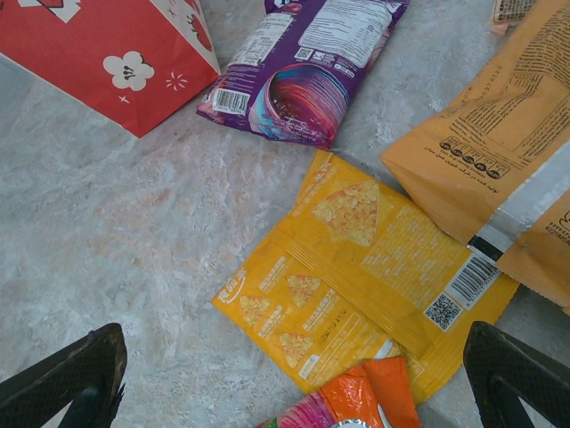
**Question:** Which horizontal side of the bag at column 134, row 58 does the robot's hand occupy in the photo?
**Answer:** Right.

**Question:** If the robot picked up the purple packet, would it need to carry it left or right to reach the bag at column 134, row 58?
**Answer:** Left.

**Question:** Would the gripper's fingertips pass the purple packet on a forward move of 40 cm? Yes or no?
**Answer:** Yes.

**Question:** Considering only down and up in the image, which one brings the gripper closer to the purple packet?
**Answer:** Up.

